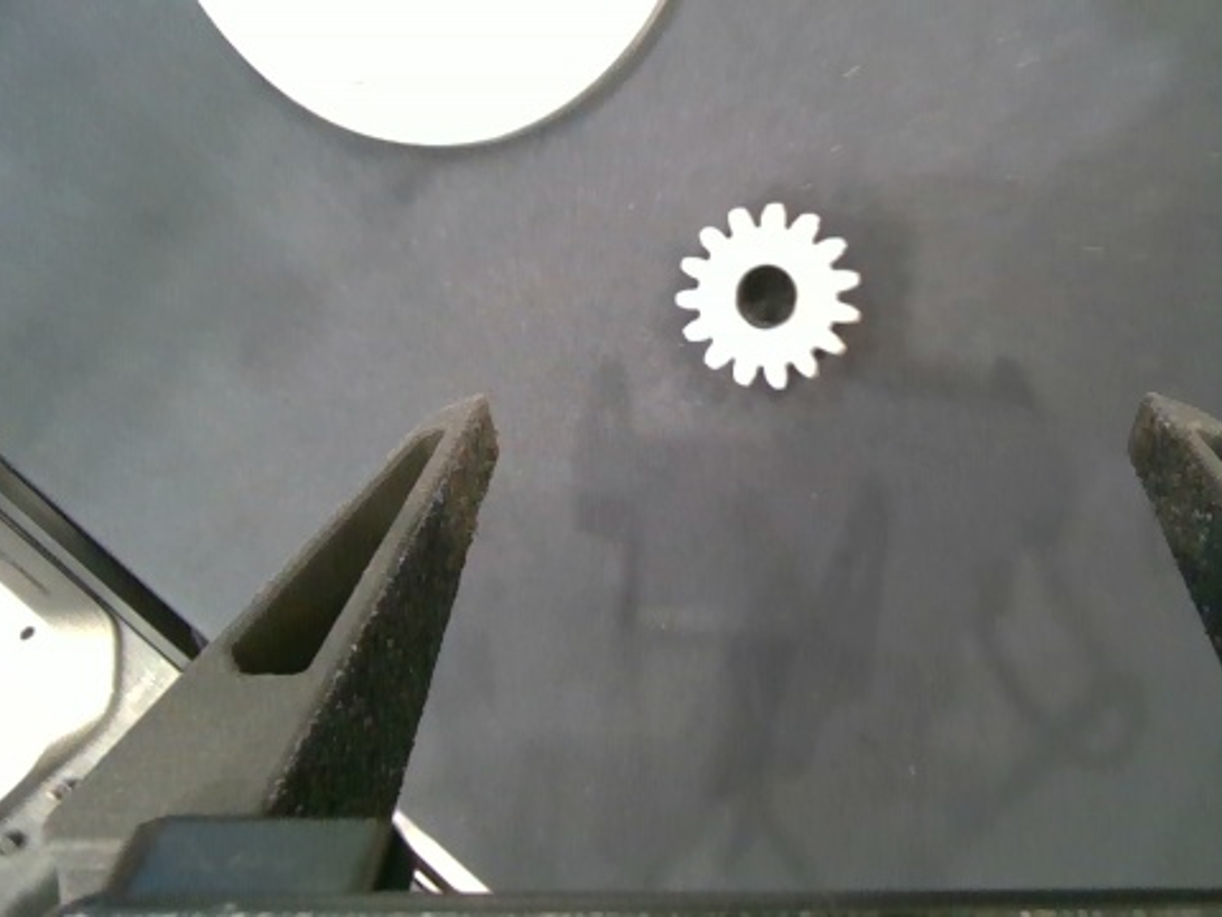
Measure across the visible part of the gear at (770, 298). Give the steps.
Physical size ≈ 3.8 cm
Edge pixels: (715, 228), (816, 355)
Size in the image = √((816 - 715)² + (355 - 228)²) = 162 px
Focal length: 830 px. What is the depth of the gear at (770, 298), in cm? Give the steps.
Distance = focal length × physical size / size in the image = 830 × 3.8 / 162 = 19.5 cm
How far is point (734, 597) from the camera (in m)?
0.24
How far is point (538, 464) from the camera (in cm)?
23.6
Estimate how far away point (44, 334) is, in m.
0.24
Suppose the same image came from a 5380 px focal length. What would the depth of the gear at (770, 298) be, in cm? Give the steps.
Distance = focal length × physical size / size in the image = 5380 × 3.8 / 162 = 126.2 cm
